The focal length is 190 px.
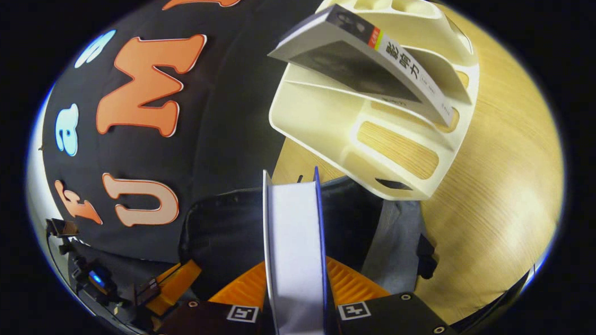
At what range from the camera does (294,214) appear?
10.9 centimetres

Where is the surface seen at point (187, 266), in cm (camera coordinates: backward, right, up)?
(-15.9, -13.6, -13.5)

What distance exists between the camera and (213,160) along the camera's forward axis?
562 mm

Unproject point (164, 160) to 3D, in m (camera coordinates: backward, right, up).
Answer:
(-0.455, -0.414, 0.037)

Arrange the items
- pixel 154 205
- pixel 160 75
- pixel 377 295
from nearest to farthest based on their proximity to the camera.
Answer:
pixel 377 295 < pixel 160 75 < pixel 154 205

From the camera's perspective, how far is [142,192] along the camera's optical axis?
438mm

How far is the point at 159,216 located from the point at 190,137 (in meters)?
0.339

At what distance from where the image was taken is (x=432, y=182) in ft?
0.696

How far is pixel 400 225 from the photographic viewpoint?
0.697 feet

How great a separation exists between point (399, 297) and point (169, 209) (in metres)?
0.677

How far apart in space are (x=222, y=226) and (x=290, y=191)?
5.00 inches

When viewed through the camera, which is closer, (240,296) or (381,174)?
(240,296)

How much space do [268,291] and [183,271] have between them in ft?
0.500

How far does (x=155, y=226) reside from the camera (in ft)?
1.548

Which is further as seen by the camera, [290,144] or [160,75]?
[290,144]

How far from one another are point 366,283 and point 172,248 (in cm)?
72.8

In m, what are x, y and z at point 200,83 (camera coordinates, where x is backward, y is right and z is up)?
(-0.406, -0.269, 0.276)

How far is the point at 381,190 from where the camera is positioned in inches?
6.99

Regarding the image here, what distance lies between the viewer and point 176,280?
5.28 inches

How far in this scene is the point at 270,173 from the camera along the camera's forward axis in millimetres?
723

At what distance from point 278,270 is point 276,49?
256 mm

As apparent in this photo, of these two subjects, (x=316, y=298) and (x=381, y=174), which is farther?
(x=381, y=174)

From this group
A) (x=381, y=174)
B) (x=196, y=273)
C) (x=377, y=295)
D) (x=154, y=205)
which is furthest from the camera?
(x=154, y=205)
